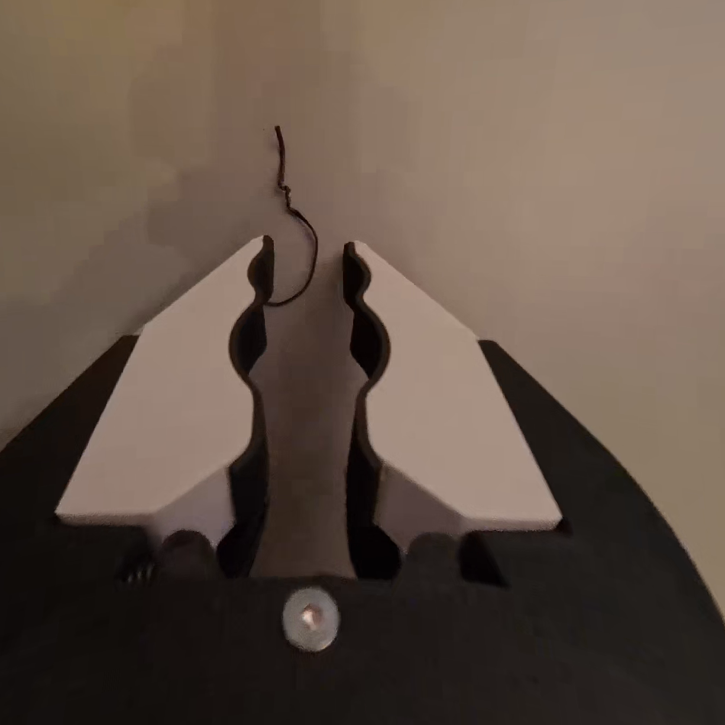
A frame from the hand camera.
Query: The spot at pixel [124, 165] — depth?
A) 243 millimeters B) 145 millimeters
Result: B
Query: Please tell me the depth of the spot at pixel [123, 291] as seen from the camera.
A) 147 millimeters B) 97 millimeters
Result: A
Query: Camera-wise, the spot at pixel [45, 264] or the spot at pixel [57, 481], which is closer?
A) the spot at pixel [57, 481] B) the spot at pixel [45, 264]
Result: A
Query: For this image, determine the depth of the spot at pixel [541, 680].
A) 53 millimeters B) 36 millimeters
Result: A
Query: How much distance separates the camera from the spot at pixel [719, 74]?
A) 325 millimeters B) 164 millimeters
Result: B
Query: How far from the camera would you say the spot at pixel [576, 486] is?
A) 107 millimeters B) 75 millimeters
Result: B
